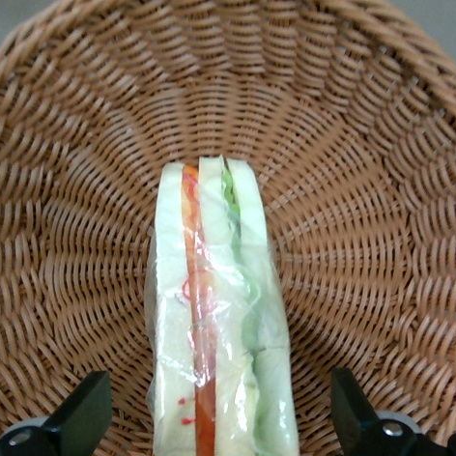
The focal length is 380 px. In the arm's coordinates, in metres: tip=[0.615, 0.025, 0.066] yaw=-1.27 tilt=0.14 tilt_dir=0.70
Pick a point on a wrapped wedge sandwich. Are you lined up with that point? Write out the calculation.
Wrapped wedge sandwich: at (220, 338)
Spot straight below the gripper: (218, 357)
Error right in the picture ≈ 0.005 m
Error up in the picture ≈ 0.018 m
Picture right, in the arm's axes = (cos(yaw), sin(yaw)) = (cos(-1.27), sin(-1.27)) = (0.296, -0.955)
Picture up, in the arm's axes = (-sin(yaw), cos(yaw)) = (0.955, 0.296)
Move = error right * picture right + error up * picture up = 0.005 * (0.296, -0.955) + 0.018 * (0.955, 0.296) = (0.019, 0.001) m
New position = tip + move = (0.615, 0.025) + (0.019, 0.001) = (0.634, 0.026) m
Distance to move = sqrt(0.019^2 + 0.001^2) = 0.019 m
Lined up (within 0.02 m)? 0.019 < 0.02, so yes
